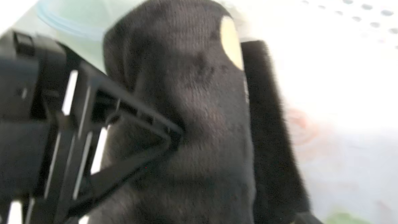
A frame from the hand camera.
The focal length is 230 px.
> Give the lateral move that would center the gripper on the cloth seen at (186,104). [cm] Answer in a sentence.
The side-to-side move that centers the gripper on the cloth seen at (186,104) is 0.4 cm to the right.
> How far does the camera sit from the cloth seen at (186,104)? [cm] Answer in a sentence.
In this image, the depth of the cloth seen at (186,104) is roughly 14.8 cm.
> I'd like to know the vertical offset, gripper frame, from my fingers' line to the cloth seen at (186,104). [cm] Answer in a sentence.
In the gripper's frame, the cloth seen at (186,104) sits relative to its pointing line, up or down, at 1.6 cm up.
